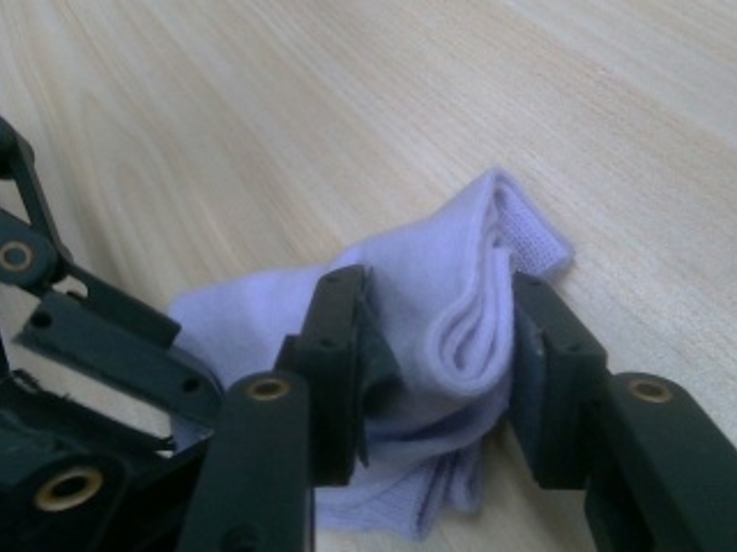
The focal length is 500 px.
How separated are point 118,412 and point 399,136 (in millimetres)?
112

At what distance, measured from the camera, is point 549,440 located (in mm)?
68

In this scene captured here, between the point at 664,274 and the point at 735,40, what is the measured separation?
0.206 feet

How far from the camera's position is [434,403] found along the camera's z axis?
0.078 m

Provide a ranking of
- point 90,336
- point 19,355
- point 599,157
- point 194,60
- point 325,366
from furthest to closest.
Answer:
point 194,60 > point 19,355 > point 599,157 > point 90,336 > point 325,366

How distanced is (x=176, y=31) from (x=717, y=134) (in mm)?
189

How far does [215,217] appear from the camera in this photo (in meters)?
0.157

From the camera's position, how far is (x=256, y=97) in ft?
0.553

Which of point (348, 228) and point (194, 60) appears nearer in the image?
point (348, 228)

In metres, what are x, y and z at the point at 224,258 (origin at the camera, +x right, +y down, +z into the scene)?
(-0.043, -0.005, 0.150)

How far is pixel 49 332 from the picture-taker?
9.1cm

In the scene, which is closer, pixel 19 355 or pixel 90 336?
pixel 90 336

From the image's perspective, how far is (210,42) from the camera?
18.7 cm

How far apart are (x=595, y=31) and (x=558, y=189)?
0.048m

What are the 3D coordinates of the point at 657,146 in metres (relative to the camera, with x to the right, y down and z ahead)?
(0.068, -0.031, 0.115)

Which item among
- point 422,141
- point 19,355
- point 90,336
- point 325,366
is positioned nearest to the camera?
point 325,366

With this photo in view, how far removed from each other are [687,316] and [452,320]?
0.057 m

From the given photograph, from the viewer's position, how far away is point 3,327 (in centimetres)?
17.3

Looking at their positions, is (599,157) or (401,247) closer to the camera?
(401,247)

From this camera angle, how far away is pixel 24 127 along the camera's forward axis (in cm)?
21.1

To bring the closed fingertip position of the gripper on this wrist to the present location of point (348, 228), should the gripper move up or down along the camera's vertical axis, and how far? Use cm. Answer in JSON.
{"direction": "up", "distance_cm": 1.9}

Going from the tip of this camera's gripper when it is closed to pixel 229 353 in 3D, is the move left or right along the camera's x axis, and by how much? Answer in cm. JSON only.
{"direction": "left", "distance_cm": 4.0}

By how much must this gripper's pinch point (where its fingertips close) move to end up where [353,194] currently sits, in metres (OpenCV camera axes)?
(-0.016, -0.030, 0.029)

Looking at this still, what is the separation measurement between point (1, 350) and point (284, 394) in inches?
11.26

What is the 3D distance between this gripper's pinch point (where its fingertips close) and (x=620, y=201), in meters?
0.052

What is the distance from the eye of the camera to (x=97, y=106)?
0.198 meters

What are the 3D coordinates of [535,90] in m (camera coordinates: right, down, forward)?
(0.044, -0.049, 0.132)
